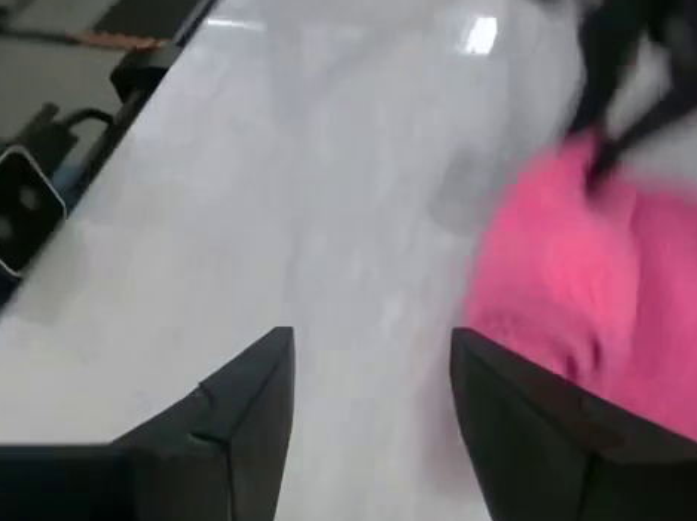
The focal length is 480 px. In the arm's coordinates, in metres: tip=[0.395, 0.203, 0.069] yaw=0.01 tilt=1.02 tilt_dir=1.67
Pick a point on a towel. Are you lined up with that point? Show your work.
Towel: pixel (639, 276)
Going straight down, the gripper lands at: (391, 447)
Offset right in the image ≈ 0.109 m
Offset up in the image ≈ 0.067 m
Image right, in the arm's axes = (cos(yaw), sin(yaw)) = (cos(0.01), sin(0.01)) = (1.000, 0.010)
Image up, in the arm's axes = (-sin(yaw), cos(yaw)) = (-0.010, 1.000)
Move = offset right × image right + offset up × image up = 0.109 × (1.000, 0.010) + 0.067 × (-0.010, 1.000) = (0.108, 0.068) m
New position = tip + move = (0.395, 0.203) + (0.108, 0.068) = (0.503, 0.271) m
Length of the move = √(0.108² + 0.068²) = 0.128 m
Lined up (within 0.02 m)? 0.128 ≥ 0.02, so no
